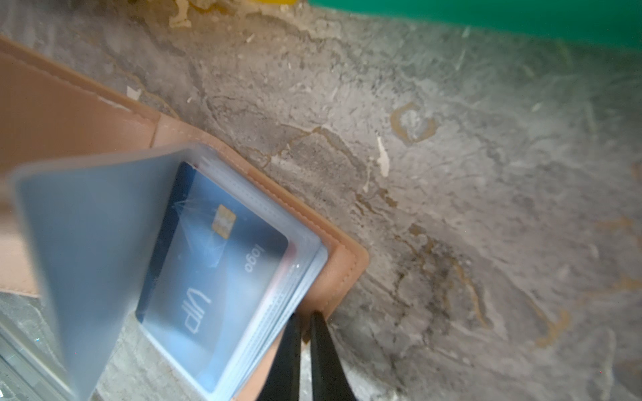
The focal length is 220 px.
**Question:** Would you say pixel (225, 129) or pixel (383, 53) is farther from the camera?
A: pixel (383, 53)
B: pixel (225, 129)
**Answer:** B: pixel (225, 129)

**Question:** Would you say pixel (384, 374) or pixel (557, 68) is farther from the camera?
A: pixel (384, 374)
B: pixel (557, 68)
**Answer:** A: pixel (384, 374)

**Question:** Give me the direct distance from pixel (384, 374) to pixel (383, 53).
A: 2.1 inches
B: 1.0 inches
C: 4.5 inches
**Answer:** C: 4.5 inches

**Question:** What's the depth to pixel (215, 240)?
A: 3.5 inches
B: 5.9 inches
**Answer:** A: 3.5 inches

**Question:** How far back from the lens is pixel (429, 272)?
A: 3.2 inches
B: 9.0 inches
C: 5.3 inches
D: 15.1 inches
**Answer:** A: 3.2 inches

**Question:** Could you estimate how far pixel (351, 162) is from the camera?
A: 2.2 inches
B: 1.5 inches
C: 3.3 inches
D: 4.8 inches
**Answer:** C: 3.3 inches

